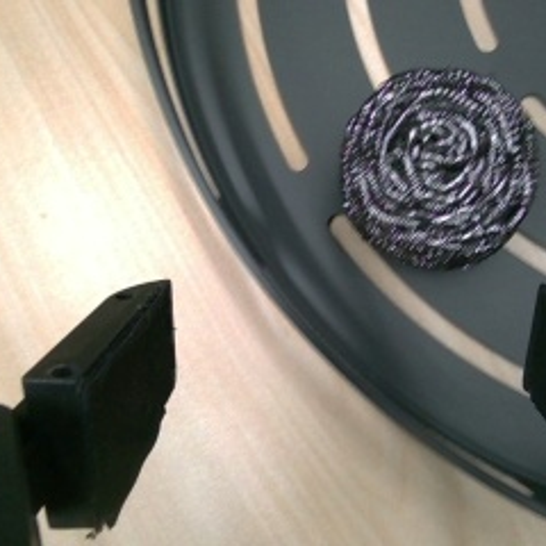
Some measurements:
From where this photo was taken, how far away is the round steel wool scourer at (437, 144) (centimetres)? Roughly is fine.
Somewhere near 14 centimetres.
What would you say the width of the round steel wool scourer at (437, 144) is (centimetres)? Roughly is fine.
Probably around 6 centimetres.
